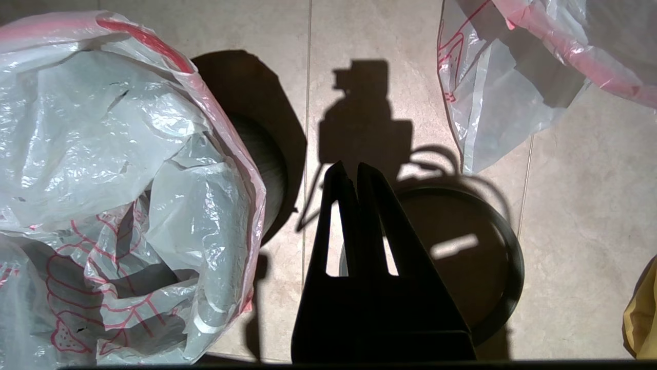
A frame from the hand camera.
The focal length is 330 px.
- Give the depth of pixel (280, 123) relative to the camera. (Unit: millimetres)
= 473
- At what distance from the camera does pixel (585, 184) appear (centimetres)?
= 43.8
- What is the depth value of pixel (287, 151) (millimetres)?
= 479
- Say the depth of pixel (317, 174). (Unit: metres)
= 0.482
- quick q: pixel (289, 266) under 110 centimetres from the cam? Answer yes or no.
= Yes.
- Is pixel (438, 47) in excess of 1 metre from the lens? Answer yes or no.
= No.
